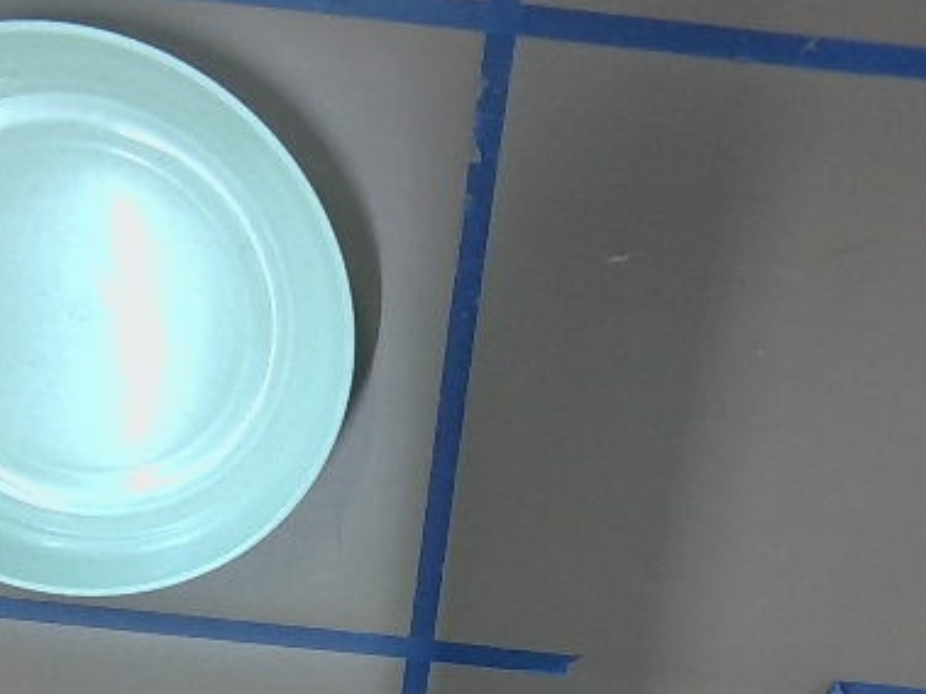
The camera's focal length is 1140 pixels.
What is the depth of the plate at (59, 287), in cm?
39.0
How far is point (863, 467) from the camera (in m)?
0.422
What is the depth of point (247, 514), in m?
0.412
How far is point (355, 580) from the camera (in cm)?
44.4
